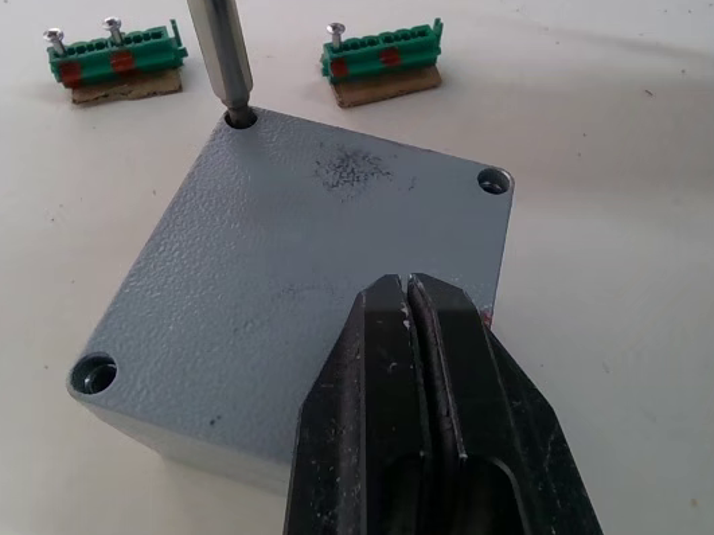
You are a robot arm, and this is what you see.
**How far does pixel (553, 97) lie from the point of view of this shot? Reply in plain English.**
The distance from the camera to pixel (553, 97) is 8.4 in.

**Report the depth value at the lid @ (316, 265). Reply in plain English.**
In camera coordinates, the lid @ (316, 265) has a depth of 4.3 in.

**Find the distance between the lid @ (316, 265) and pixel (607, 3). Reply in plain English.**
The Euclidean distance from the lid @ (316, 265) to pixel (607, 3) measures 8.9 in.

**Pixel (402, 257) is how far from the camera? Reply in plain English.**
The range from the camera to pixel (402, 257) is 4.4 in.

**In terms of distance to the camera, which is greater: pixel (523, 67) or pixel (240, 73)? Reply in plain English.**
Of pixel (523, 67) and pixel (240, 73), the more remote from the camera is pixel (523, 67).

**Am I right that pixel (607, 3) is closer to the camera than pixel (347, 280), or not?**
No

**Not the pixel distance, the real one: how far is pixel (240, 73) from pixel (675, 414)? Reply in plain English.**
The real-world distance between pixel (240, 73) and pixel (675, 414) is approximately 5.9 in.

